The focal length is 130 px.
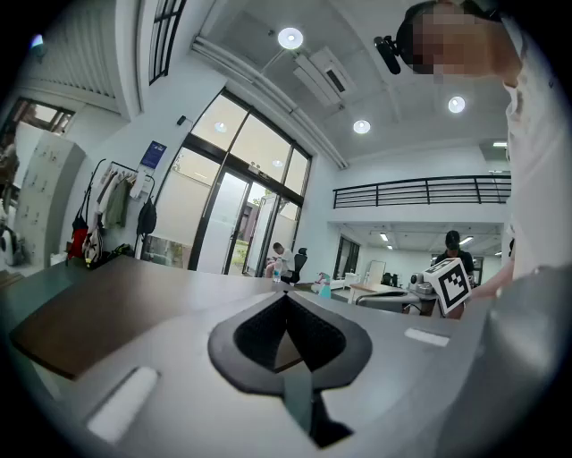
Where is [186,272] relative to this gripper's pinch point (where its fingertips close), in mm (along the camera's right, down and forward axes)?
(-587, 215, 549)

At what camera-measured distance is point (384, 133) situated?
10.726 ft

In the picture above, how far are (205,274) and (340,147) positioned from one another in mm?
5649

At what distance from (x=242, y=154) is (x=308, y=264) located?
11.686 feet

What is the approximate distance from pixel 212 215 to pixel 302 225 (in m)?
2.47

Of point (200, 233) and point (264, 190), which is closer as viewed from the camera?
point (200, 233)

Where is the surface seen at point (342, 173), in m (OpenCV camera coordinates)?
(2.248, -2.115, 4.939)

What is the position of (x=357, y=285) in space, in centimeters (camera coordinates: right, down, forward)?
(98.9, 83.2, 167.1)

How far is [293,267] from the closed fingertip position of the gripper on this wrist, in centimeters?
302.7

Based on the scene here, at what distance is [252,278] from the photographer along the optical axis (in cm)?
100.1

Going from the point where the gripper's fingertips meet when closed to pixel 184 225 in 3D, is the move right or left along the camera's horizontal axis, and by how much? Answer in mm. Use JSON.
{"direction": "left", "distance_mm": 1877}

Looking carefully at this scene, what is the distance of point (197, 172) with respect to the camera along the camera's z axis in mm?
2244

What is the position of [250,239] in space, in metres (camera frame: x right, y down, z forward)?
(-0.983, 0.362, 3.669)

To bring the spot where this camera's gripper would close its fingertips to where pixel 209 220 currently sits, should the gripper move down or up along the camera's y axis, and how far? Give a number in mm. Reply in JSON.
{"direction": "up", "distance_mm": 167}

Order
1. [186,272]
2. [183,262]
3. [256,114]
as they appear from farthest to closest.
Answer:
[256,114] > [183,262] > [186,272]

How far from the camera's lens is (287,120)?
323.7 centimetres

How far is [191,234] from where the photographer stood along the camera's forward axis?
7.349ft

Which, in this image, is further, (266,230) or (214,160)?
(266,230)

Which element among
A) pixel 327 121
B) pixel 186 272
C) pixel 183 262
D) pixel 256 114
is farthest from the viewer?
pixel 327 121

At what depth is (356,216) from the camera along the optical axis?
13.121 feet

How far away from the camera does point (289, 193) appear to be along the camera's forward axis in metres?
3.75

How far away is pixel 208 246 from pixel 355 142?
18.077 ft

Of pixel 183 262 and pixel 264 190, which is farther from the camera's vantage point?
pixel 264 190

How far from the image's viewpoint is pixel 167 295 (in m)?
0.36

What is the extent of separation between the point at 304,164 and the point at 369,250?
572.4 centimetres

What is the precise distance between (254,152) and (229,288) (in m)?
3.26

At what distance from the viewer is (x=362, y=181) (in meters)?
4.21
